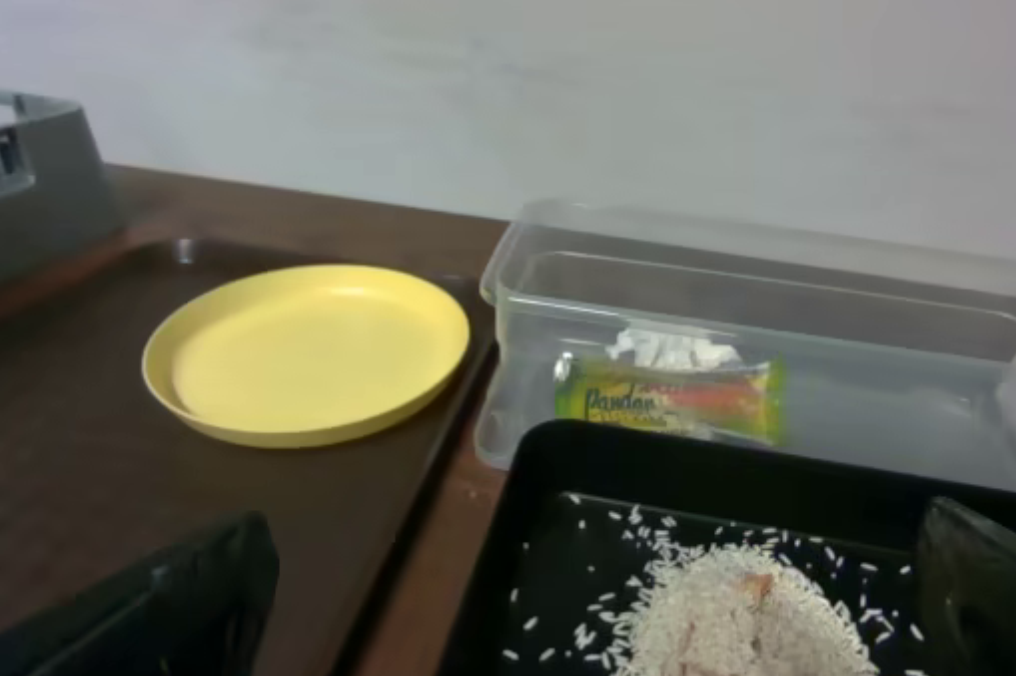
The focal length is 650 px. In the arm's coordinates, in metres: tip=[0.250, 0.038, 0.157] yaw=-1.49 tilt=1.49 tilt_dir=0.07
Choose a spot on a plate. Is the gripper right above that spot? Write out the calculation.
Plate: pixel (314, 349)
Spot straight below the gripper: below the image
Offset right in the image ≈ -0.160 m
Offset up in the image ≈ 0.280 m
Image right, in the arm's axes = (cos(yaw), sin(yaw)) = (cos(-1.49), sin(-1.49)) = (0.081, -0.997)
Image up, in the arm's axes = (-sin(yaw), cos(yaw)) = (0.997, 0.081)
Move = offset right × image right + offset up × image up = -0.160 × (0.081, -0.997) + 0.280 × (0.997, 0.081) = (0.266, 0.182) m
New position = tip + move = (0.250, 0.038) + (0.266, 0.182) = (0.516, 0.220) m
Length of the move = √(0.266² + 0.182²) = 0.322 m
Lined up (within 0.02 m)? 0.322 ≥ 0.02, so no
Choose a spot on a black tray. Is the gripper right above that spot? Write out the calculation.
Black tray: pixel (753, 489)
Spot straight below the gripper: below the image
Offset right in the image ≈ 0.089 m
Offset up in the image ≈ 0.162 m
Image right, in the arm's axes = (cos(yaw), sin(yaw)) = (cos(-1.49), sin(-1.49)) = (0.081, -0.997)
Image up, in the arm's axes = (-sin(yaw), cos(yaw)) = (0.997, 0.081)
Move = offset right × image right + offset up × image up = 0.089 × (0.081, -0.997) + 0.162 × (0.997, 0.081) = (0.169, -0.076) m
New position = tip + move = (0.250, 0.038) + (0.169, -0.076) = (0.419, -0.038) m
Length of the move = √(0.169² + (-0.076)²) = 0.185 m
Lined up (within 0.02 m)? 0.185 ≥ 0.02, so no
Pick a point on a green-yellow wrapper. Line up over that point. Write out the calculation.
Green-yellow wrapper: pixel (721, 403)
Spot straight below the gripper: below the image
Offset right in the image ≈ 0.086 m
Offset up in the image ≈ 0.228 m
Image right, in the arm's axes = (cos(yaw), sin(yaw)) = (cos(-1.49), sin(-1.49)) = (0.081, -0.997)
Image up, in the arm's axes = (-sin(yaw), cos(yaw)) = (0.997, 0.081)
Move = offset right × image right + offset up × image up = 0.086 × (0.081, -0.997) + 0.228 × (0.997, 0.081) = (0.234, -0.067) m
New position = tip + move = (0.250, 0.038) + (0.234, -0.067) = (0.484, -0.029) m
Length of the move = √(0.234² + (-0.067)²) = 0.243 m
Lined up before the move (within 0.02 m)? 0.243 ≥ 0.02, so no
